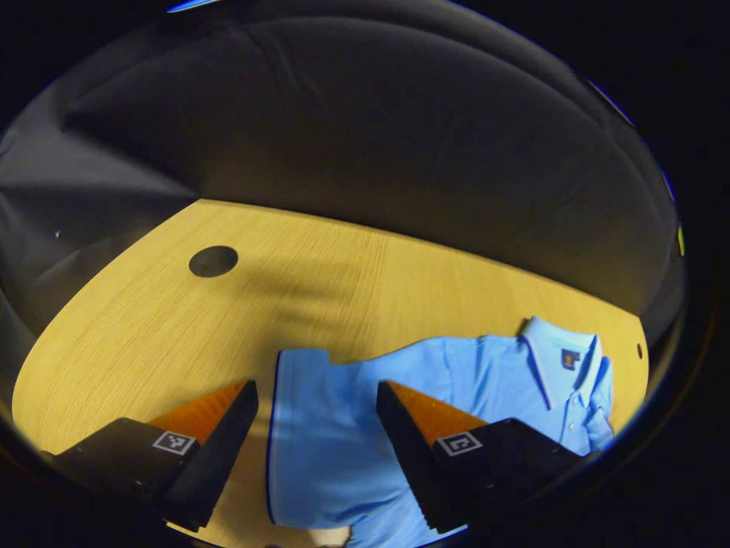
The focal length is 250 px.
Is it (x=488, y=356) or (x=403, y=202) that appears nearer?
(x=488, y=356)

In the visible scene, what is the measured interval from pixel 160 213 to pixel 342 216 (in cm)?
27.6

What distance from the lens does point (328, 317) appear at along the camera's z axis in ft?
0.590

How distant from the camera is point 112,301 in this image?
0.419ft

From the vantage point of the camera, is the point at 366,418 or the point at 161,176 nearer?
the point at 366,418

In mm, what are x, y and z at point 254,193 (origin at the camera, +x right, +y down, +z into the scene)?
(-129, -112, 256)

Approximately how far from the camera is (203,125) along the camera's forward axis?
0.161 metres

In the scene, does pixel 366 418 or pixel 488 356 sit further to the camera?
pixel 488 356

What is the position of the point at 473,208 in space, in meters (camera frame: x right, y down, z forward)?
(0.113, -0.075, 0.223)

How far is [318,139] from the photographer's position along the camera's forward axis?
18.3cm

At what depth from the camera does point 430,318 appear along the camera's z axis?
0.199 meters

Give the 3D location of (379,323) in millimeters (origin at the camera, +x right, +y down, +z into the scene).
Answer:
(12, 44, 185)

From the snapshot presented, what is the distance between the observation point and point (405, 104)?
14.4cm

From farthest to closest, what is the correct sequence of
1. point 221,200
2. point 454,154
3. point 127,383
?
point 221,200 → point 454,154 → point 127,383

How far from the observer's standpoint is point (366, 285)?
216mm

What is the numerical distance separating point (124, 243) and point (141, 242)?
0.120m

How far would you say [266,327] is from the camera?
160 millimetres

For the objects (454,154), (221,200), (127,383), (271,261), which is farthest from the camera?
(221,200)

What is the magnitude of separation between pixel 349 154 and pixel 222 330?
0.196m

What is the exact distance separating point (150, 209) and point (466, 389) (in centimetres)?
45.5

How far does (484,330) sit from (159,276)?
308mm

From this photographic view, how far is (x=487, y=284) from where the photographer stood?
255 mm

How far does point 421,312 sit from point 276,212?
0.218 meters
